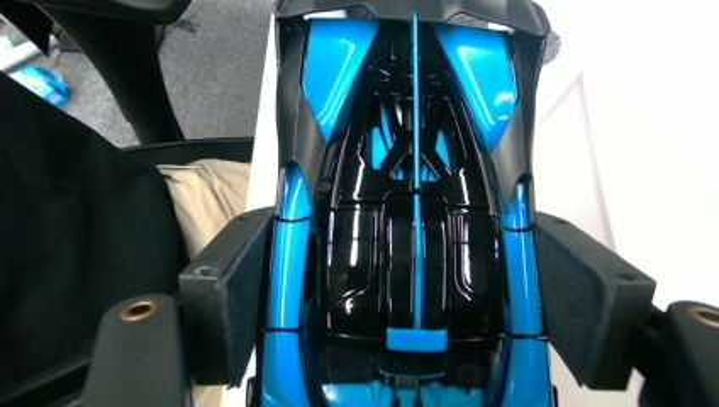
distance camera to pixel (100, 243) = 293 millimetres
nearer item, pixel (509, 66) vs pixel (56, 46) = Pixel (509, 66)
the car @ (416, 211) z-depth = 71 millimetres
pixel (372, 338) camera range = 69 millimetres
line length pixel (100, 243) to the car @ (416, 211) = 313 millimetres
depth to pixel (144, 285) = 292 millimetres
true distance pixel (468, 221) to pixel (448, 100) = 25 millimetres
